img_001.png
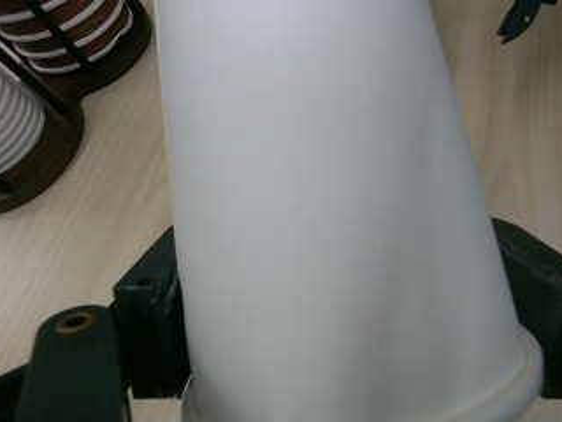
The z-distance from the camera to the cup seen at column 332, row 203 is 5.8 cm.
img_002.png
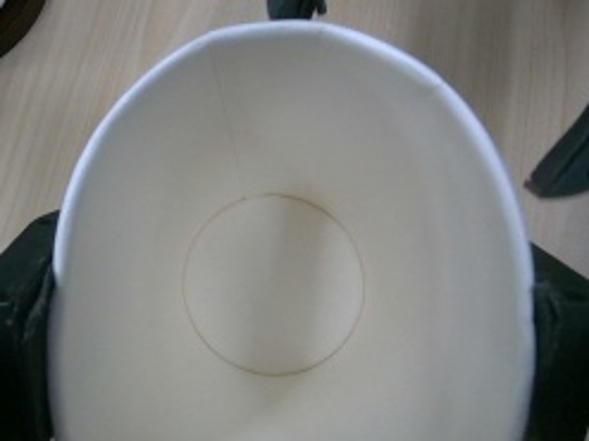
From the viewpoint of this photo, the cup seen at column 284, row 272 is 11.7 cm away.
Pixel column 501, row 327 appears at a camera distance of 7.7 cm.
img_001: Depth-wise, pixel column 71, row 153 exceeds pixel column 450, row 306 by 20.7 cm.
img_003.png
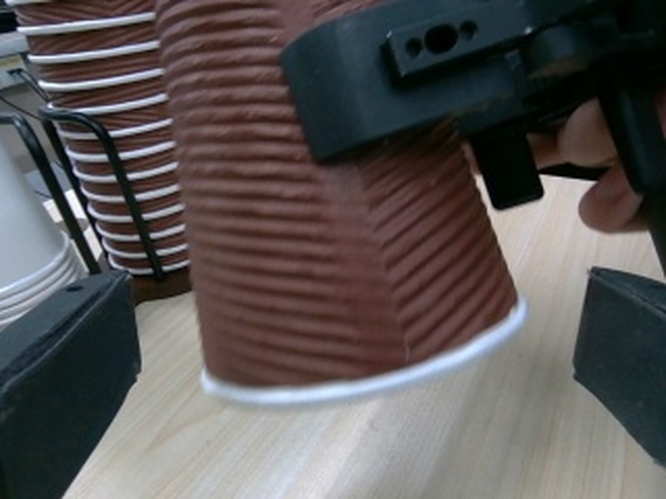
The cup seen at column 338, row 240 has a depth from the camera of 7.9 cm.
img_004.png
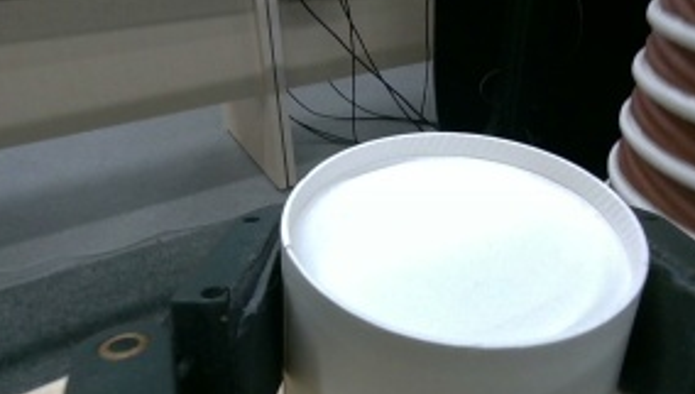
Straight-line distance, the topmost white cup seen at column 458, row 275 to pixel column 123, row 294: 141.5 cm.
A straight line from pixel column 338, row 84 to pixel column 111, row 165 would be 82.5 cm long.
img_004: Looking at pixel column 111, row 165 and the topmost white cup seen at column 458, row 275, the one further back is pixel column 111, row 165.
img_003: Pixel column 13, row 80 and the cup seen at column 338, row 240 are 163.2 cm apart.
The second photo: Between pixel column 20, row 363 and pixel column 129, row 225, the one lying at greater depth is pixel column 129, row 225.
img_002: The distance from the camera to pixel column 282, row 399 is 10.7 cm.
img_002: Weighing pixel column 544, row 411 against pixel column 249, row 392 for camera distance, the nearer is pixel column 544, row 411.
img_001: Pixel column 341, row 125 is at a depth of 6.0 cm.
